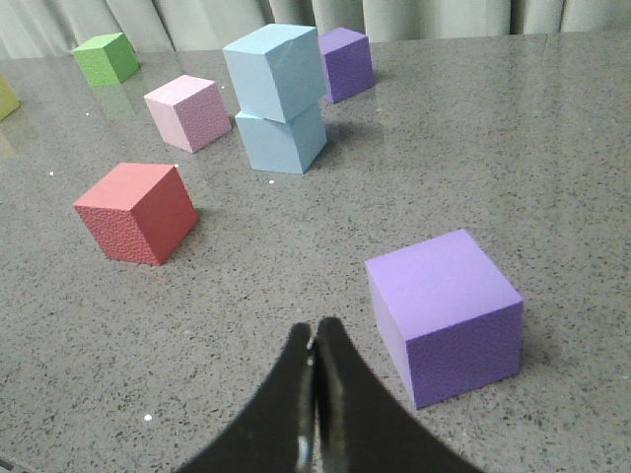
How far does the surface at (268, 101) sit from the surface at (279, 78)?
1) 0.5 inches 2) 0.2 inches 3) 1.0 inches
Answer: 3
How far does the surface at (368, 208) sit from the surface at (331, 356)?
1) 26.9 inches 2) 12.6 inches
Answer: 2
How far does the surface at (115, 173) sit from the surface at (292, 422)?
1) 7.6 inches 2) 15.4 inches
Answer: 2
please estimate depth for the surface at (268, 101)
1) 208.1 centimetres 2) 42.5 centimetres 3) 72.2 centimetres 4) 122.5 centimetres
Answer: 2
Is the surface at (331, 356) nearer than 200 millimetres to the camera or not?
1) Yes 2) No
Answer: 1
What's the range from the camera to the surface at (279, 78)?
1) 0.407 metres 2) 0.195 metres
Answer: 1
